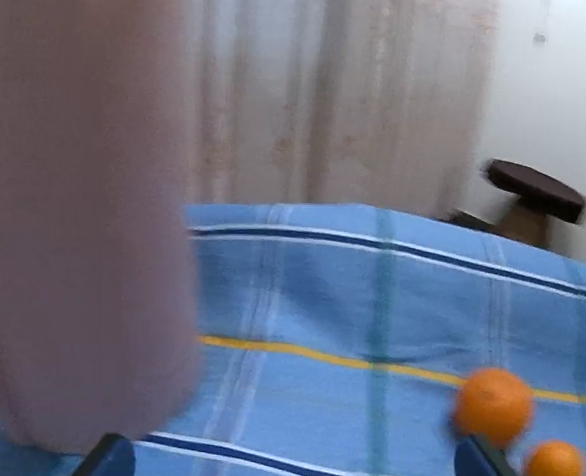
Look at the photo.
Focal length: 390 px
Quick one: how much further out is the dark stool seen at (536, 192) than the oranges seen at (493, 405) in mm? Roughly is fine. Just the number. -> 1453
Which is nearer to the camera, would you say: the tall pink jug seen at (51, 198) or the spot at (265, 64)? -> tall pink jug seen at (51, 198)
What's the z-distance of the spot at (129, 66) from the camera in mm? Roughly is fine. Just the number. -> 113
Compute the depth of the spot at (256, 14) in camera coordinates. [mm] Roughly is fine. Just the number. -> 904
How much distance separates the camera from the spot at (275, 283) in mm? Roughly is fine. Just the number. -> 251
